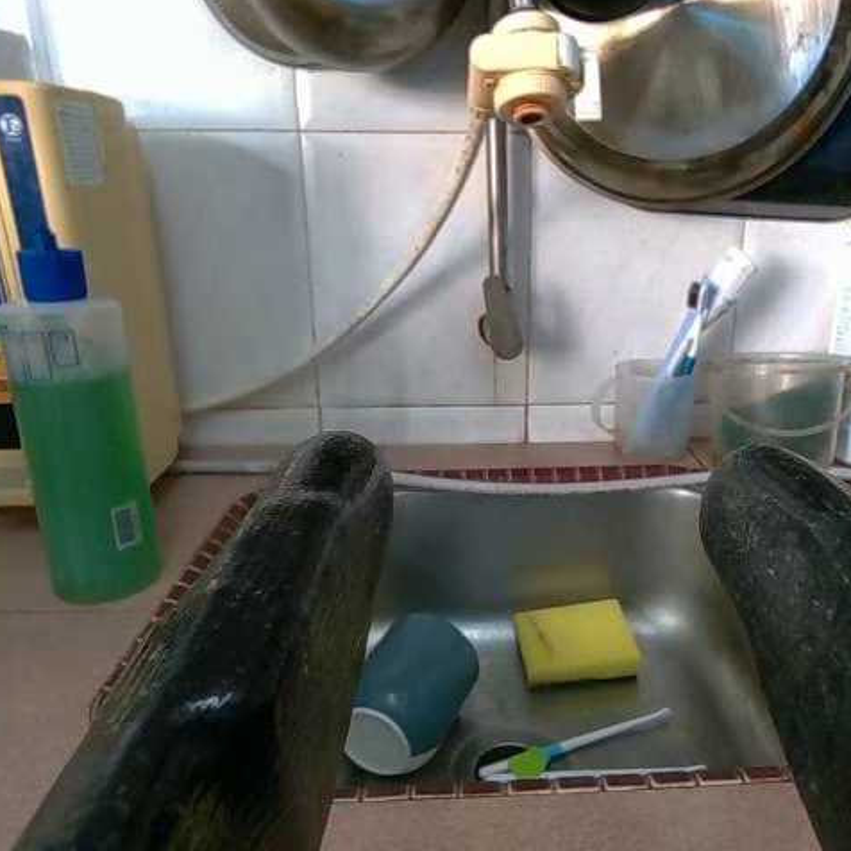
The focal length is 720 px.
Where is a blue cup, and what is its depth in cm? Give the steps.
Pixel: (413, 689)
Edges: (372, 772), (445, 619)
Apparent span = √((445 − 372)² + (772 − 619)²) = 170 px
Real span ≈ 11.5 cm
Distance = focal length × real span / apparent span = 720 × 11.5 / 170 = 48.7 cm
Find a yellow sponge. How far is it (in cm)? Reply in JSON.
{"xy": [576, 642], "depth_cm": 59.4}
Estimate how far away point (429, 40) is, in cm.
49.9
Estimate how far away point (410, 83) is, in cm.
57.8
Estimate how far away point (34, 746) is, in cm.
31.1
